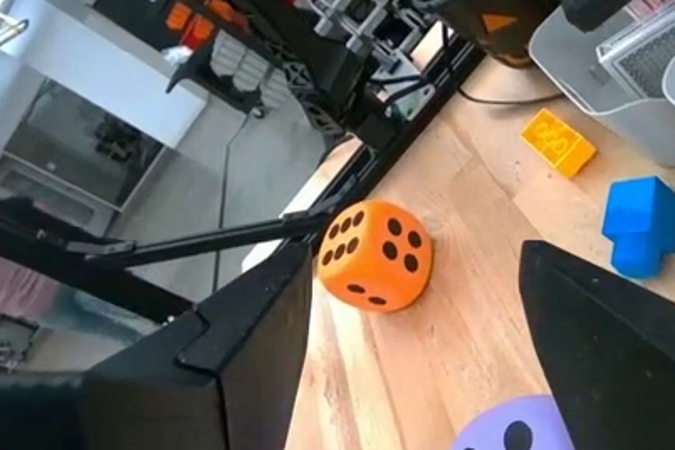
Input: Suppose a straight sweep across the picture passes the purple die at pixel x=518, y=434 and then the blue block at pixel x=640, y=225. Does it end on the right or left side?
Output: right
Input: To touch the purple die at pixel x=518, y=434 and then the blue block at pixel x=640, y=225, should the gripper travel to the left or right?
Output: right
